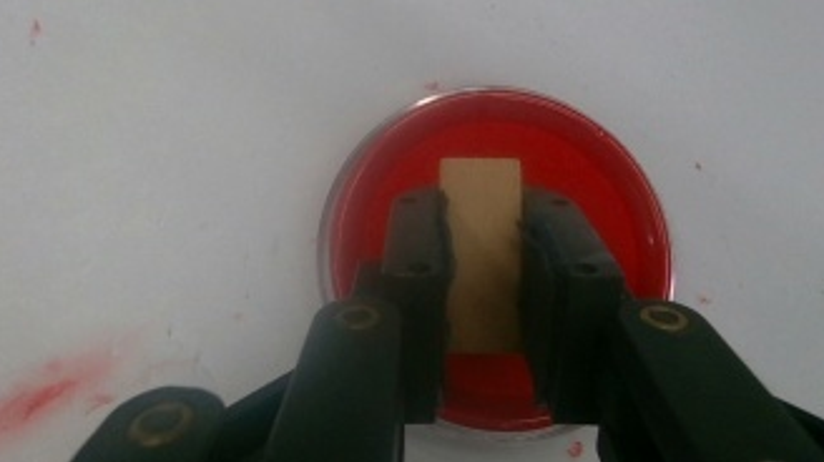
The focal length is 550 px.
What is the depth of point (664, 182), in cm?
14.3
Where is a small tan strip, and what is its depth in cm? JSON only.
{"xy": [481, 212], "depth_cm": 10.0}
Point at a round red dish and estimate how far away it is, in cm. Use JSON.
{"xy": [486, 126], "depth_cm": 12.7}
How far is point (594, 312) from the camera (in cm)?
7.7
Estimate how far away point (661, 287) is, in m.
0.121
